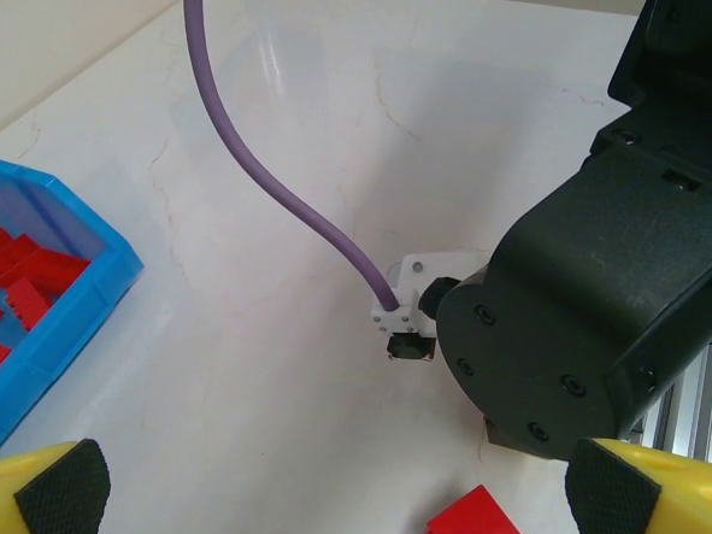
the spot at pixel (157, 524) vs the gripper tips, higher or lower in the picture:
lower
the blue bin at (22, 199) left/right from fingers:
24.0 cm left
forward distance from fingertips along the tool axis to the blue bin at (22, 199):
28.7 cm
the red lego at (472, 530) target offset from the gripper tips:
7.4 cm right, then 15.0 cm down, then 9.9 cm forward
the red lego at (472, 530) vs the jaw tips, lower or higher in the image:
lower
